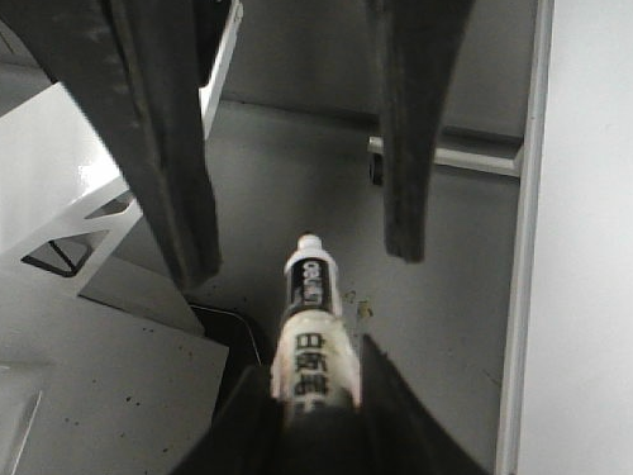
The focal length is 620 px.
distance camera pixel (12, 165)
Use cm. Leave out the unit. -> 47.1
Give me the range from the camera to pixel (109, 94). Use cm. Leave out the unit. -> 11.9
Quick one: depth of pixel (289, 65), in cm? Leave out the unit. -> 119.0
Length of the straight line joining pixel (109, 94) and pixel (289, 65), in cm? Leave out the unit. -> 111.2
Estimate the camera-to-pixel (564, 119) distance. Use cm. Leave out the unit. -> 50.3
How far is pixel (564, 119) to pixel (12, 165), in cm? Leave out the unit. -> 43.0
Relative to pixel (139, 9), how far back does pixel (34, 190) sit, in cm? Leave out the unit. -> 35.6
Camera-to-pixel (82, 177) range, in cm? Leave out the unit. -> 46.0
